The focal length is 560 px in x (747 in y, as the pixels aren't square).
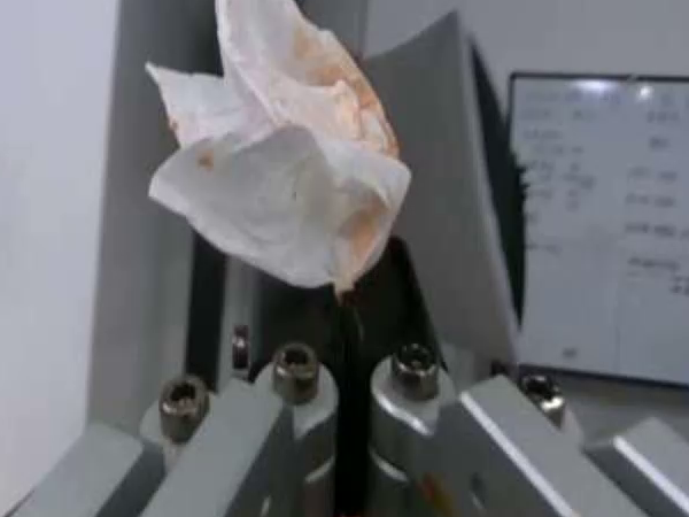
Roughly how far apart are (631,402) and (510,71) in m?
1.23

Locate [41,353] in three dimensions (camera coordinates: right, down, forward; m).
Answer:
(-0.352, 0.084, 0.615)

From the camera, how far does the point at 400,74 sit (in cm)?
160.5

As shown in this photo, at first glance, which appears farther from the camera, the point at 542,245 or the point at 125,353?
the point at 542,245

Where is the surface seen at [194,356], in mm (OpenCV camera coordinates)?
(-199, 98, 728)

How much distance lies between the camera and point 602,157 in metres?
2.52

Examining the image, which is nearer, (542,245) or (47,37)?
(47,37)

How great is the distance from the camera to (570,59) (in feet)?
8.30

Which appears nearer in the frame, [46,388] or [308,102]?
[308,102]

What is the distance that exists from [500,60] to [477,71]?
1205 millimetres

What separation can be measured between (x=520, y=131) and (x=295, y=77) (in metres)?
2.56

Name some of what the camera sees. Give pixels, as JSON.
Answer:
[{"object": "orange-stained tissue", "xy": [278, 163]}]

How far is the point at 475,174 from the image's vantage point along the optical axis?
1453 mm

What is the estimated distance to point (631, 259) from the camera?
2.57 metres

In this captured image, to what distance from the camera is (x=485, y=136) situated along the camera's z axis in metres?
1.48

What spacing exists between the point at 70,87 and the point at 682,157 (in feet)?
8.38

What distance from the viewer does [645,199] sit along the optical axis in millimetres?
2527

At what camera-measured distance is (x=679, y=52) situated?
2464mm
